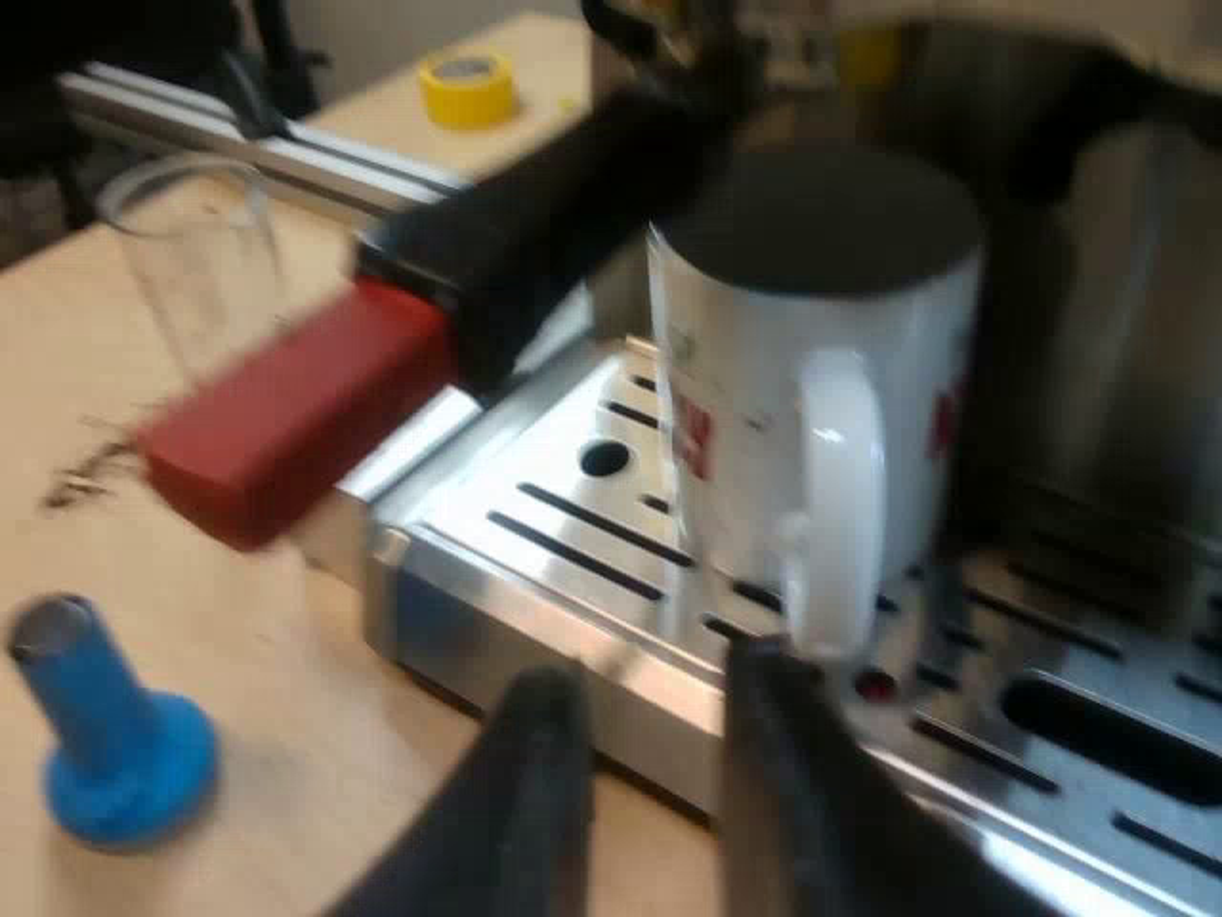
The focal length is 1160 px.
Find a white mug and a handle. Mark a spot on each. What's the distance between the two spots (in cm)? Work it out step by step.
White mug: pixel (812, 287), depth ≈ 26.3 cm
Handle: pixel (833, 543), depth ≈ 24.8 cm
Difference in the image plane ≈ 5.7 cm
Depth difference = 26.3 - 24.8 = 1.5 cm
Distance = √(difference in the image plane² + depth difference²) = √(5.7² + 1.5²) = 5.9 cm
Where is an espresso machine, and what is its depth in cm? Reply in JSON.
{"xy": [1033, 688], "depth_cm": 30.3}
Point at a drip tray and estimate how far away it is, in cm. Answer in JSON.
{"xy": [1054, 726], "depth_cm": 30.3}
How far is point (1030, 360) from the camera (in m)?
0.34
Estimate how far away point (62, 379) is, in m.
0.53
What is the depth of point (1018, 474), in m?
0.36
